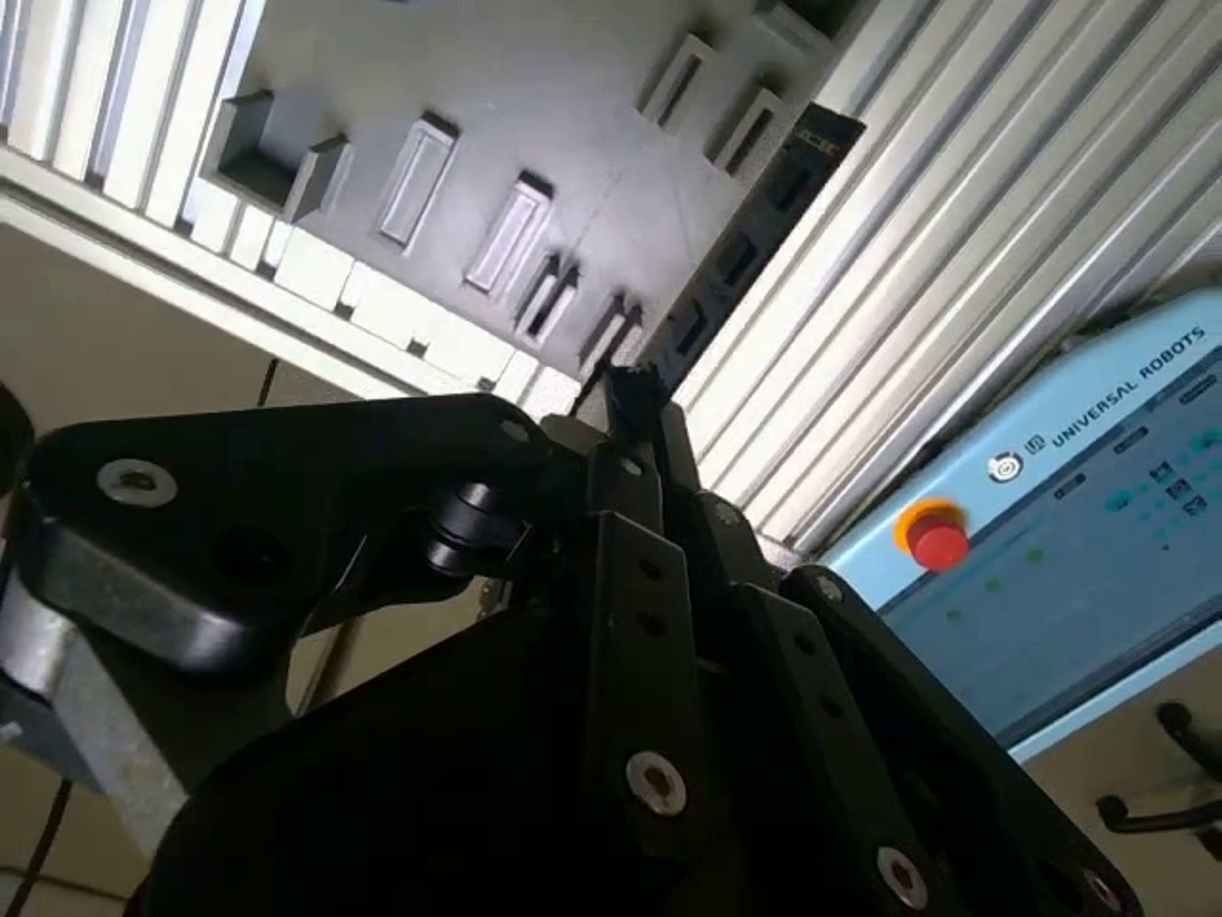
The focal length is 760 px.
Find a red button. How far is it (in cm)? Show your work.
Position in the image: (940, 543)
Endpoints: (925, 515), (951, 568)
Span in the image = √((951 - 925)² + (568 - 515)²) = 59 px
Physical span ≈ 3.0 cm
Depth = focal length · physical span / span in the image = 760 · 3.0 / 59 = 38.6 cm
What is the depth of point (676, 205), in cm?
34.1
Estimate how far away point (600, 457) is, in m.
0.119
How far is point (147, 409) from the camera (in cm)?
40.1
